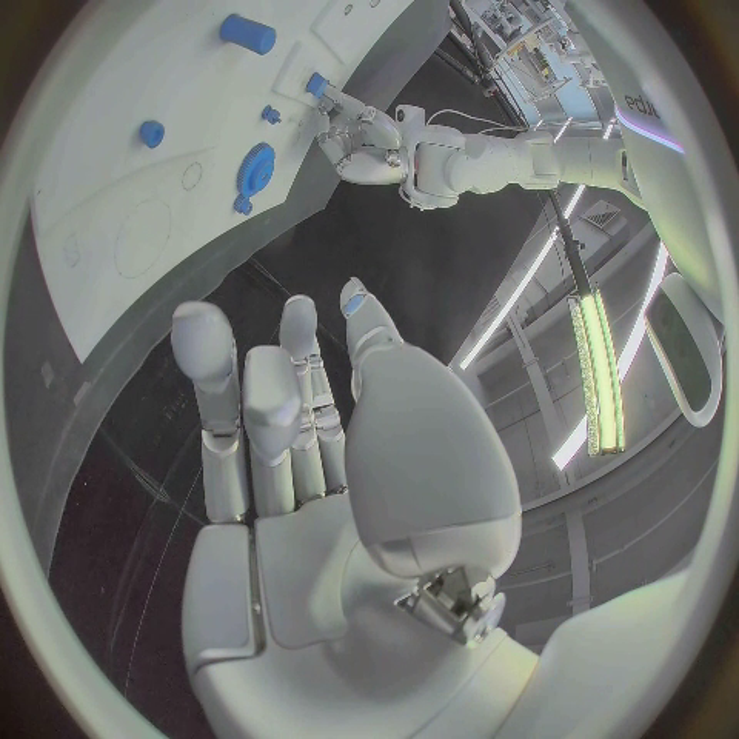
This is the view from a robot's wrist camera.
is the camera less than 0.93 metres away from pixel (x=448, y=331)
no

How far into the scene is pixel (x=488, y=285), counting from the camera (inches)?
I'd estimate 46.5 inches.

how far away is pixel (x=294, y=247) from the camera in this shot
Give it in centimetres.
It's roughly 91.8 centimetres from the lens.

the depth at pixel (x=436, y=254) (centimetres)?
Depth: 105.6 centimetres.

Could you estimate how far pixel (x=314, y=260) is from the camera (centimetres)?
About 96.9 centimetres.

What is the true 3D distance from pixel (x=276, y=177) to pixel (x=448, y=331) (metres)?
Just about 1.226 metres.

